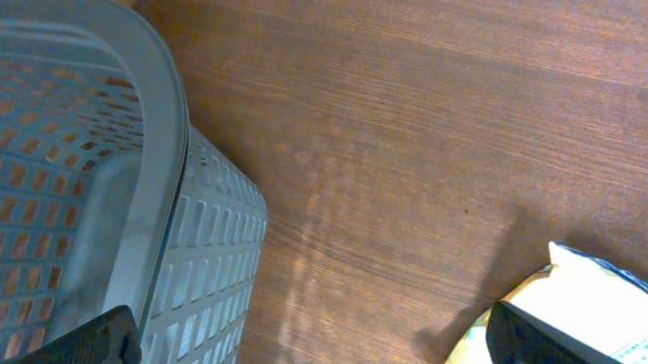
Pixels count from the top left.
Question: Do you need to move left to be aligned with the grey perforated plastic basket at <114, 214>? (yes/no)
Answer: yes

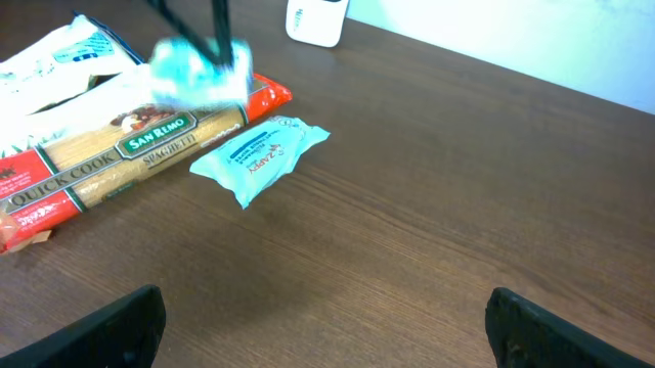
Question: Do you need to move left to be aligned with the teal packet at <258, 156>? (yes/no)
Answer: yes

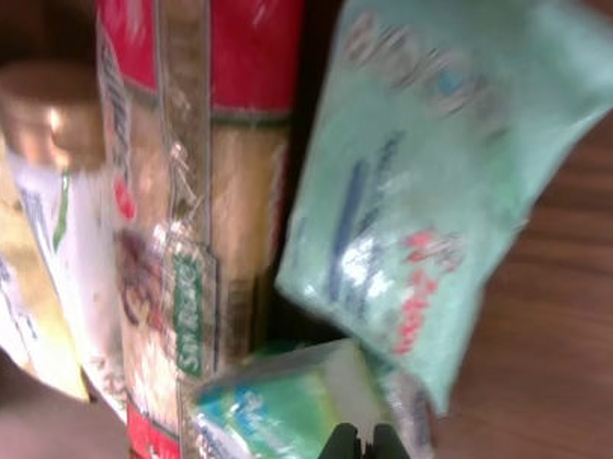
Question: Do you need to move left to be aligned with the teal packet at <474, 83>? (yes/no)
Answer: no

